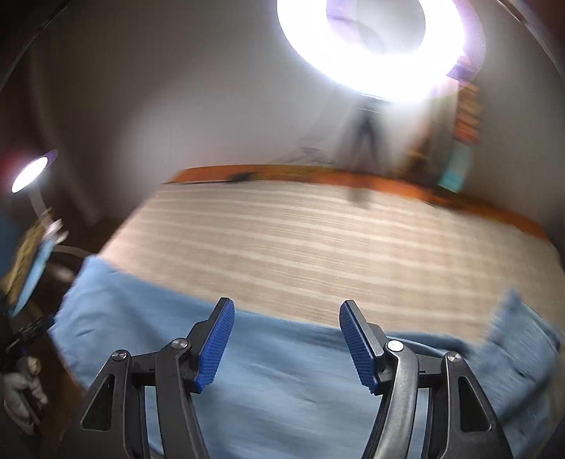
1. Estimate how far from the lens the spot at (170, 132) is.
56.8 centimetres
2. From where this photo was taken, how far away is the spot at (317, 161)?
47.9 centimetres
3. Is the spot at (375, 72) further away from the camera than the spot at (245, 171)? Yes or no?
no
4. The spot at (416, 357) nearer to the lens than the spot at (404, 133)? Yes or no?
yes
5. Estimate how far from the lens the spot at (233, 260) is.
30.8 centimetres
